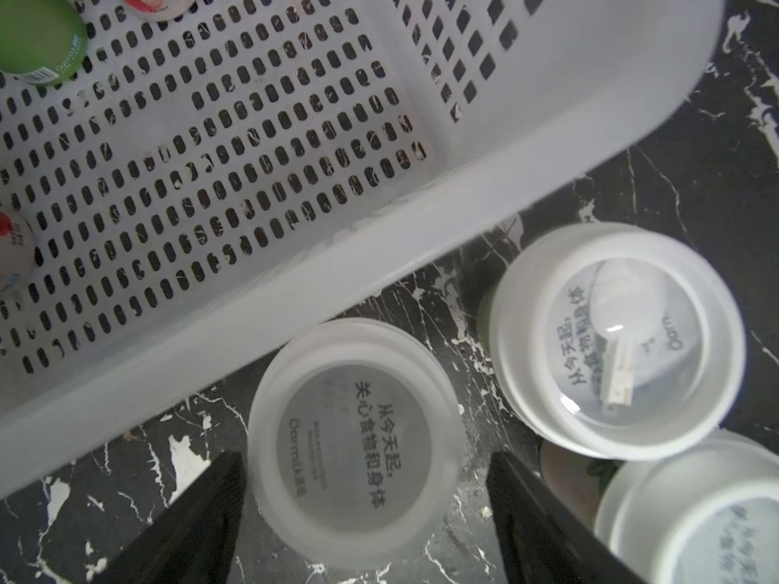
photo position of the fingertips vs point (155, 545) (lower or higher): higher
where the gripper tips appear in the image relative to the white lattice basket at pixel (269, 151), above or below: below
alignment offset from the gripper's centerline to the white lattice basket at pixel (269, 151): 0.053 meters left / 0.069 meters up
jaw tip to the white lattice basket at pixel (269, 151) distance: 0.151 meters
